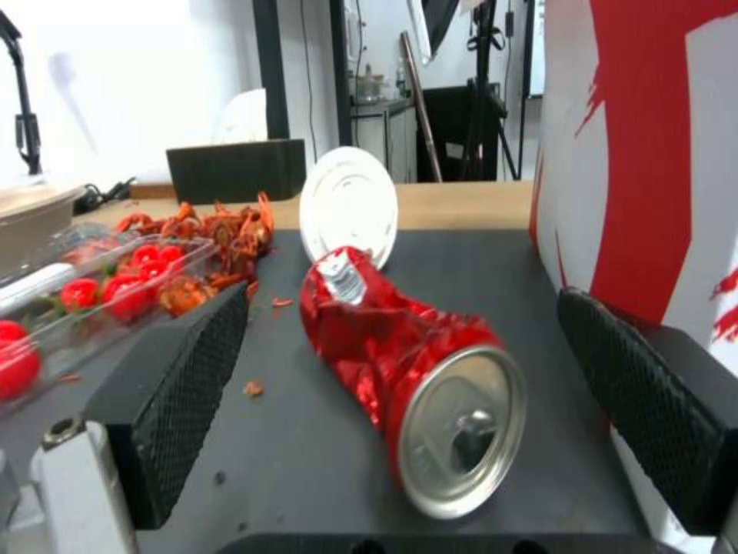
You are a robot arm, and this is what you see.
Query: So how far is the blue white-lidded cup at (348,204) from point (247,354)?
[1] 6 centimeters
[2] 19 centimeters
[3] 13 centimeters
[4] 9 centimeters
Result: [3]
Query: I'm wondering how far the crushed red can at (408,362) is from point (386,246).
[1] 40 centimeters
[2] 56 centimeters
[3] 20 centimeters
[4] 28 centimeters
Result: [3]
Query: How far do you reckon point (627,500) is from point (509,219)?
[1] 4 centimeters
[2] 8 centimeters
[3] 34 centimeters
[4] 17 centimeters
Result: [3]
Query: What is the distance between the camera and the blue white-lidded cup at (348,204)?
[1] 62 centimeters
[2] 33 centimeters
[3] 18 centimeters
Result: [2]
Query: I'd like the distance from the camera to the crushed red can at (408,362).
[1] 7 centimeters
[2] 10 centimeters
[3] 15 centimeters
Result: [3]
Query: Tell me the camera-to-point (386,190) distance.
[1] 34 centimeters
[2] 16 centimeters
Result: [1]
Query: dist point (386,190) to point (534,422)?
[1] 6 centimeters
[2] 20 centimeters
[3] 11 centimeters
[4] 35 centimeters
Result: [2]
